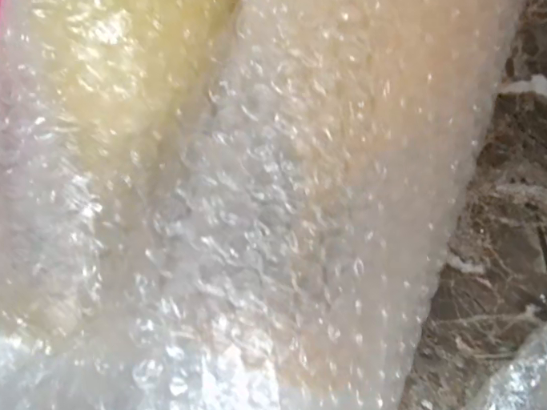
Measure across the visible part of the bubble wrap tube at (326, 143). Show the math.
Physical size: about 8.0 cm
Opposite edges: (213, 106), (463, 189)
Apparent size = sqrt((463 - 213)^2 + (189 - 106)^2) = 263 px
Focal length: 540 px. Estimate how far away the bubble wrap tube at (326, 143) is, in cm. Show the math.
Depth = focal length * physical size / apparent size = 540 * 8.0 / 263 = 16.4 cm
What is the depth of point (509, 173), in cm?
21.9
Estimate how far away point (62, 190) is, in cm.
17.5
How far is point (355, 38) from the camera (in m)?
0.151
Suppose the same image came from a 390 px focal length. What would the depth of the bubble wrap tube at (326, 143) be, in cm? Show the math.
Depth = focal length * physical size / apparent size = 390 * 8.0 / 263 = 11.9 cm
